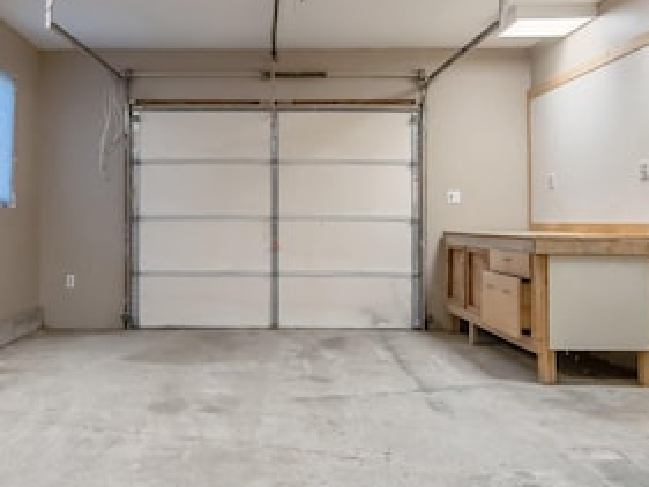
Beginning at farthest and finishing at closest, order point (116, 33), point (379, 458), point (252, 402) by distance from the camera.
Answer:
point (116, 33), point (252, 402), point (379, 458)

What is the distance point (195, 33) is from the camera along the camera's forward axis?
5938mm

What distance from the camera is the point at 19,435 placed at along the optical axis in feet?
10.7

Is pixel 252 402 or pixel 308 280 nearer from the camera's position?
pixel 252 402

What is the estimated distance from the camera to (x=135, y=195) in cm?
663

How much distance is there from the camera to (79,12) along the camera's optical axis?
5165 millimetres

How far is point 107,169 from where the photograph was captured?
6.59 meters

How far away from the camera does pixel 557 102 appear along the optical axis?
6249 millimetres

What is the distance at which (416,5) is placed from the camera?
5280 mm

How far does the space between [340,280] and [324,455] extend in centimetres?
376

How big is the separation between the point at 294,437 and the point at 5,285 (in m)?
3.52

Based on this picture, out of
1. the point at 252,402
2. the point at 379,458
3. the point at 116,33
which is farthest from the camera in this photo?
the point at 116,33

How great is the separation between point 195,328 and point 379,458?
3857 millimetres

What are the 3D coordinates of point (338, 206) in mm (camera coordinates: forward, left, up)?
(6823, -112, 373)

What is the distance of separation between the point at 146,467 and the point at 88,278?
4086mm

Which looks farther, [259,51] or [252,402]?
[259,51]

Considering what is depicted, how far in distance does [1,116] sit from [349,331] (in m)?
3.71

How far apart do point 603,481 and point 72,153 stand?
5.39 metres

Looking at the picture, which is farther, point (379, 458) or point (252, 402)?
point (252, 402)

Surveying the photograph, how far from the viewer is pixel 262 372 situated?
480 cm

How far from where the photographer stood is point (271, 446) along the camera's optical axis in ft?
10.6

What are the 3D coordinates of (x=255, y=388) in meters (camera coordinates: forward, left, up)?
(4.33, 0.45, -0.89)

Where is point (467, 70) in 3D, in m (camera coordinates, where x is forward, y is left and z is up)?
(6.90, -1.38, 1.72)
